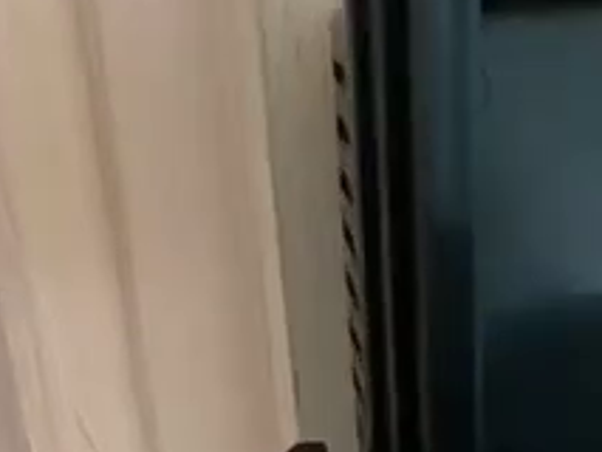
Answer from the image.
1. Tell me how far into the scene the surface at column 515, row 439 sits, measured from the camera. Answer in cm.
About 14.8 centimetres.
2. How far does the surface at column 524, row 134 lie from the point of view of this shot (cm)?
About 13.9 centimetres.
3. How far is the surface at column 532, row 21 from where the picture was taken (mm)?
About 134 millimetres.
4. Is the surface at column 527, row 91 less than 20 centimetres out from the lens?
Yes.
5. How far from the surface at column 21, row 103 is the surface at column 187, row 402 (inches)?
About 2.7 inches.
